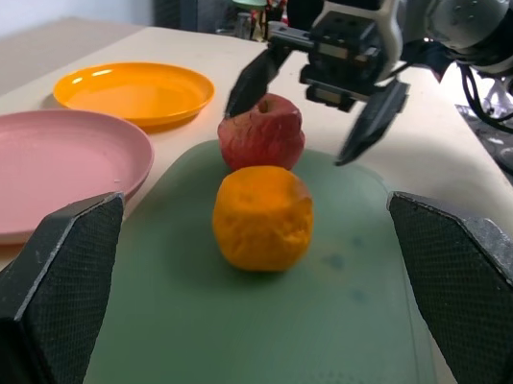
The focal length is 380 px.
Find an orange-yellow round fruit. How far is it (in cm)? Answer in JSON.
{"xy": [263, 211], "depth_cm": 22.1}
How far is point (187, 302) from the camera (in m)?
0.226
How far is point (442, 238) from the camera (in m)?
0.077
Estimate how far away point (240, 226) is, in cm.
22.3
